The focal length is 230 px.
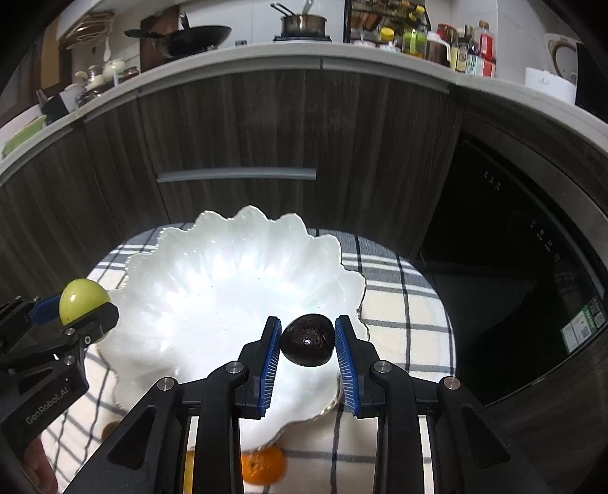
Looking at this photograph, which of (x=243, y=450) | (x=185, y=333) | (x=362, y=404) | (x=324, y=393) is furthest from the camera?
(x=185, y=333)

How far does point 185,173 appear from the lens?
0.700 m

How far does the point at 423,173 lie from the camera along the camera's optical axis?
25.05 inches

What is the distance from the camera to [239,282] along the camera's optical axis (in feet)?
0.981

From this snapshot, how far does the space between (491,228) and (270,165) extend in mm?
631

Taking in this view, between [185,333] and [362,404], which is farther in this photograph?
[185,333]

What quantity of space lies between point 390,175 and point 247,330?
625 mm

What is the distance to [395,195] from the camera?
2.320 ft

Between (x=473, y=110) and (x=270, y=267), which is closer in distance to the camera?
(x=270, y=267)

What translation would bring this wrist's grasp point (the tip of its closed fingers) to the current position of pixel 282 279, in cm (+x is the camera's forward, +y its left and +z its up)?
(16.5, 3.2, 1.5)

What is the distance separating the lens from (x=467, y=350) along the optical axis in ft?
1.512

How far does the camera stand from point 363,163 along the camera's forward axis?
0.643 meters

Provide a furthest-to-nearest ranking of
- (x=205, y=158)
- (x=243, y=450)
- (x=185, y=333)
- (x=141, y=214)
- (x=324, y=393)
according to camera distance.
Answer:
(x=141, y=214), (x=205, y=158), (x=185, y=333), (x=324, y=393), (x=243, y=450)

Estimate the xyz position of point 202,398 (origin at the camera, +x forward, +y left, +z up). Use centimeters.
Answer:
(5.5, 3.1, -4.0)

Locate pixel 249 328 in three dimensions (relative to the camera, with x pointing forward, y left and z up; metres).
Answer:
(0.254, 0.066, -0.076)

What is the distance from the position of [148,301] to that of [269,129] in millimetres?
559

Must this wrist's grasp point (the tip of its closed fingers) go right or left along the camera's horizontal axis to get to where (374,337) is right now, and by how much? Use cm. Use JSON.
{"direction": "right", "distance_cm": 7.7}

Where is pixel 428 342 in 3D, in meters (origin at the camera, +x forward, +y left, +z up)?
(0.247, -0.147, -0.098)

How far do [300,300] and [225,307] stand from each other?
9.4cm

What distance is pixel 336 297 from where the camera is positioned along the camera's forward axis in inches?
9.53

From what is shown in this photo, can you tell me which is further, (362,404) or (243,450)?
(243,450)

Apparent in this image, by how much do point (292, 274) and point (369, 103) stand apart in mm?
525

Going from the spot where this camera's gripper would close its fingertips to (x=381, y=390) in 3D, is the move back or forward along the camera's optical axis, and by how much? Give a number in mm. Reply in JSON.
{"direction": "back", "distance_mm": 65}

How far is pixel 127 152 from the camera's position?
61.3 centimetres

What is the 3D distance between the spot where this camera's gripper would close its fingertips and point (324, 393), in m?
0.074

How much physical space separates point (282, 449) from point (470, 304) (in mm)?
535

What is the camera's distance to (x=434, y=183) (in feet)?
2.132
